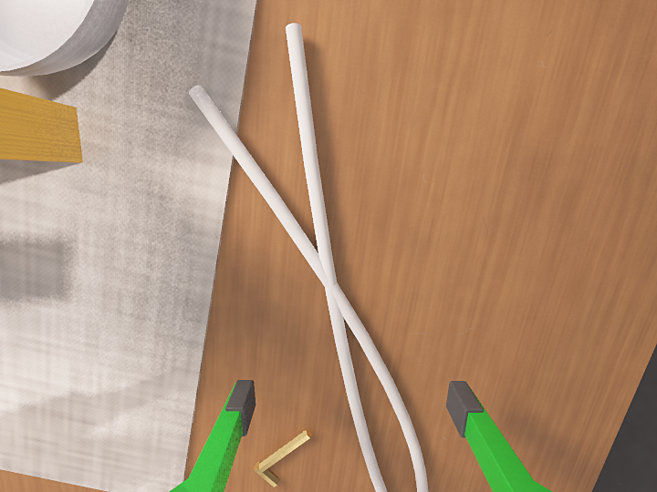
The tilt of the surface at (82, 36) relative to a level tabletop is 85 degrees.
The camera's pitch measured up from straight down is 14 degrees.
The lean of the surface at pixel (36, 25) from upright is 90 degrees.
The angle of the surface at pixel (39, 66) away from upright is 6 degrees.
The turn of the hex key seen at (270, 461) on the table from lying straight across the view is 42 degrees.
